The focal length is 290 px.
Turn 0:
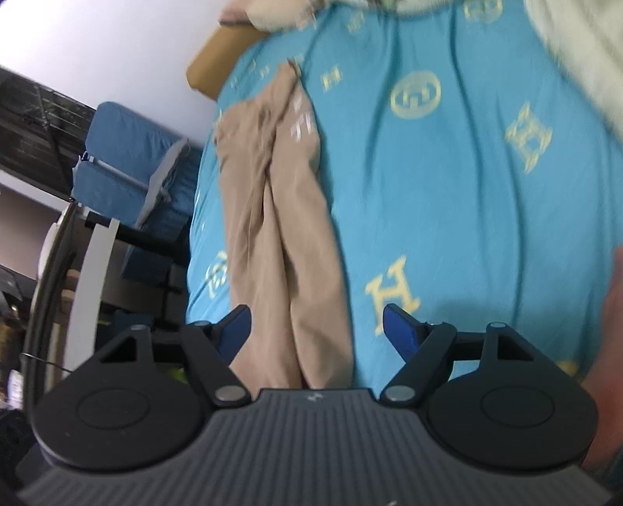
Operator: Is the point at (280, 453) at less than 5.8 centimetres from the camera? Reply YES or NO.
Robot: YES
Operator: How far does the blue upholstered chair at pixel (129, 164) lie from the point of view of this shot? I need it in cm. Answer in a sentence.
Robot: The distance between the lens and the blue upholstered chair at pixel (129, 164) is 132.0 centimetres.
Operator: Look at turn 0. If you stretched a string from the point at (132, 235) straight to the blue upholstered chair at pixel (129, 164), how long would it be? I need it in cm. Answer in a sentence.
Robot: A straight line from the point at (132, 235) to the blue upholstered chair at pixel (129, 164) would be 68.9 centimetres long.
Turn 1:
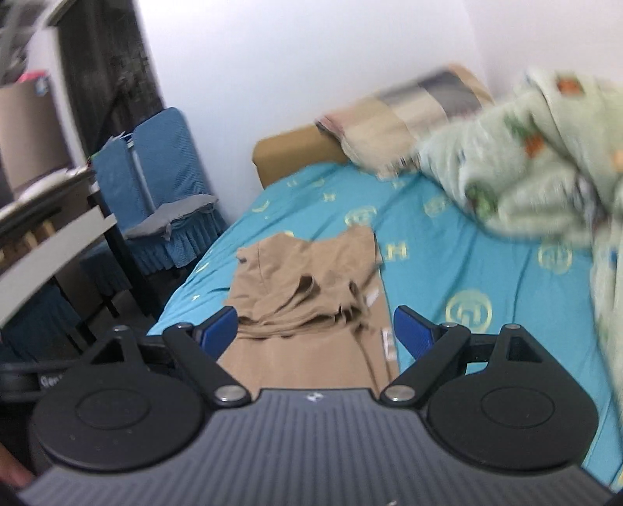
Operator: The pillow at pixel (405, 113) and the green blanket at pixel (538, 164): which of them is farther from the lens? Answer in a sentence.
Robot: Between the pillow at pixel (405, 113) and the green blanket at pixel (538, 164), the greater distance from the camera belongs to the pillow.
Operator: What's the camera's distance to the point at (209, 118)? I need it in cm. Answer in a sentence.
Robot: The distance from the camera to the point at (209, 118) is 127.2 centimetres.
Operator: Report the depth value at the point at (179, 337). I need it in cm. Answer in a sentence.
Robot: Looking through the camera, the point at (179, 337) is about 8.1 centimetres away.
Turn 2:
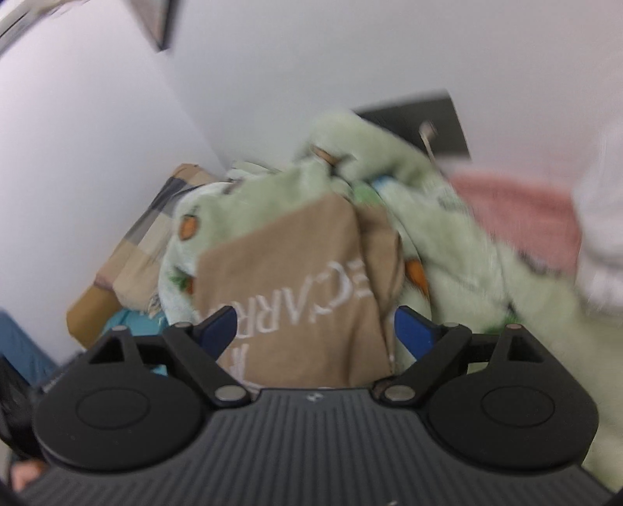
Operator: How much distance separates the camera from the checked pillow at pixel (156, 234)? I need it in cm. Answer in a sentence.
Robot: The distance between the lens and the checked pillow at pixel (156, 234) is 101.9 centimetres.
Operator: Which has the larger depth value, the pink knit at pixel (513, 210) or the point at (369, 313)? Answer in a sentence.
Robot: From the camera's viewpoint, the farther of the pink knit at pixel (513, 210) and the point at (369, 313) is the pink knit at pixel (513, 210).
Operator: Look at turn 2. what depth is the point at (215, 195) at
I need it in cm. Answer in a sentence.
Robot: The distance from the camera to the point at (215, 195) is 45.4 centimetres.
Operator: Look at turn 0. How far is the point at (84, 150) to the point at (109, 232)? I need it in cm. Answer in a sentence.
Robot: The segment joining the point at (84, 150) and the point at (109, 232) has a length of 104.5 centimetres.
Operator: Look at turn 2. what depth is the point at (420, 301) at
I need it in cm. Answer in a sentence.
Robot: Along the camera's viewing axis, the point at (420, 301) is 22.5 centimetres out.
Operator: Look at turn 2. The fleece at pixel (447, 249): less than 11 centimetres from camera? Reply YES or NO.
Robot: NO
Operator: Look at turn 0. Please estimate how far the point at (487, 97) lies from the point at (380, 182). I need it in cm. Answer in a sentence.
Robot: The Euclidean distance from the point at (487, 97) to the point at (380, 182) measures 14.5 centimetres.
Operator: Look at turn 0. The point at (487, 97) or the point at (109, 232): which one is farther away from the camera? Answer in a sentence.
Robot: Of the point at (487, 97) and the point at (109, 232), the one sitting further away is the point at (109, 232).
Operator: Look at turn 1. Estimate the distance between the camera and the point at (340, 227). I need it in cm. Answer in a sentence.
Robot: From the lens, the point at (340, 227) is about 62.7 centimetres away.
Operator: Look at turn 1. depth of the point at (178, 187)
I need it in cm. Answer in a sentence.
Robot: Looking through the camera, the point at (178, 187) is about 138.8 centimetres away.
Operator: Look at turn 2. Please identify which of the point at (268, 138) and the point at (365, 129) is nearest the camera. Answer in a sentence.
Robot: Between the point at (268, 138) and the point at (365, 129), the one more in the foreground is the point at (365, 129).
